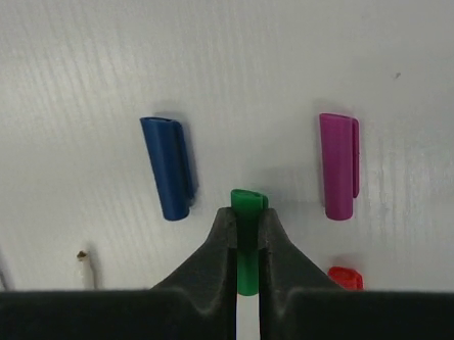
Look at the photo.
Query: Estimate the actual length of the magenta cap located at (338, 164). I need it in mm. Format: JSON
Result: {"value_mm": 41}
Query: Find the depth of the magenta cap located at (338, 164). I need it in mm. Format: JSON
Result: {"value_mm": 149}
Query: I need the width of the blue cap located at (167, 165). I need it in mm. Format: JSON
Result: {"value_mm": 17}
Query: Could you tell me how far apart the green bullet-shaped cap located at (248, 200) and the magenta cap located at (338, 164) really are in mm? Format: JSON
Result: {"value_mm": 36}
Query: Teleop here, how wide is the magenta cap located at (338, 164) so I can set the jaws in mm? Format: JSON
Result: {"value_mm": 15}
